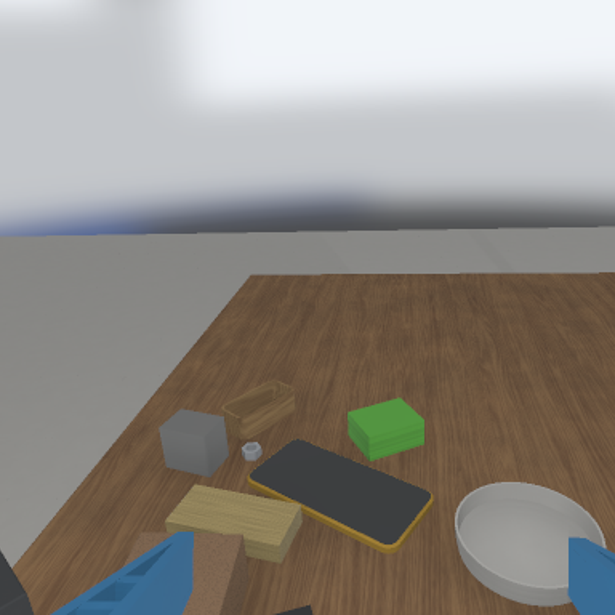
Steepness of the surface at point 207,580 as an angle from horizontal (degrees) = 0 degrees
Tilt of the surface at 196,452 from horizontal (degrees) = 90 degrees
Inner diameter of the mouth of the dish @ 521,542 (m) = 0.10 m
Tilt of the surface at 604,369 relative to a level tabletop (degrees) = 0 degrees
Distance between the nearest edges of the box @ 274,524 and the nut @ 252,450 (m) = 0.06 m
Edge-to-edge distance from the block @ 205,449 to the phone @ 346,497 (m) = 0.04 m
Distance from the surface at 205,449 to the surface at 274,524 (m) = 0.10 m
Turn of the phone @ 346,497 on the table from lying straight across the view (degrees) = 38 degrees
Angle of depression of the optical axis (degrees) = 21 degrees
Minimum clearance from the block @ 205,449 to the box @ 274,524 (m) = 0.03 m
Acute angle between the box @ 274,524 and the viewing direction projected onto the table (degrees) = 68 degrees
